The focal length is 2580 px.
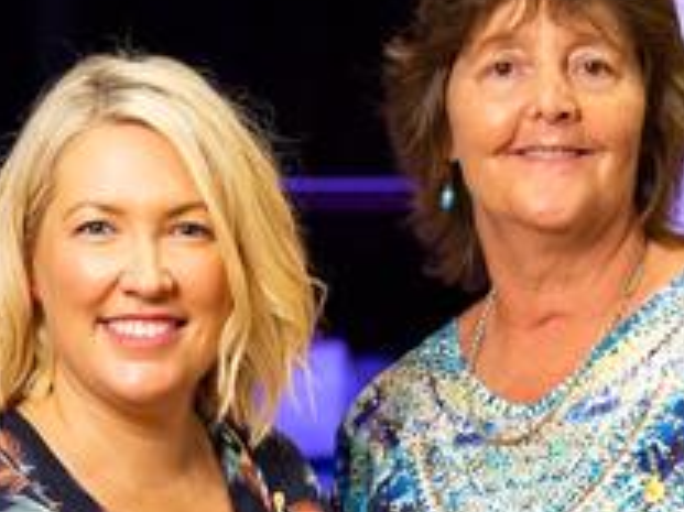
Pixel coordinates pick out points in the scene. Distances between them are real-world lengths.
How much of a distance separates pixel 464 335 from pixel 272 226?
40cm

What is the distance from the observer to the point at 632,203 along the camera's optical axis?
230cm

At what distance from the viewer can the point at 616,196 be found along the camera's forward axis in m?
2.24

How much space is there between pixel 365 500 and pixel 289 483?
18cm

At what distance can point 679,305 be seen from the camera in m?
2.18

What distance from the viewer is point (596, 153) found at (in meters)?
2.22

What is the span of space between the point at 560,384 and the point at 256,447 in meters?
0.27

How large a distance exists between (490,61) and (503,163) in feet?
0.30

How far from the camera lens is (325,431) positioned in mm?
5637

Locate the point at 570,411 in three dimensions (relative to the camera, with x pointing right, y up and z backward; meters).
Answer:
(0.19, -0.13, -2.19)

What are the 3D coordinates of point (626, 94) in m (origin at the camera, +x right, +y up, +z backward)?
(0.24, 0.14, -2.23)

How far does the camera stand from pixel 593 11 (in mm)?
2223

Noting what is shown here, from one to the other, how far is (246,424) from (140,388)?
201mm

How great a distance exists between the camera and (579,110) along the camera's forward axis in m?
2.21

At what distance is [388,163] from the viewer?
582 cm

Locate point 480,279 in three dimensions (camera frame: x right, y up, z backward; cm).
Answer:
(13, -2, -253)

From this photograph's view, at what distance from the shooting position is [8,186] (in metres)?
2.01

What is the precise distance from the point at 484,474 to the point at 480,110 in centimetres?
31
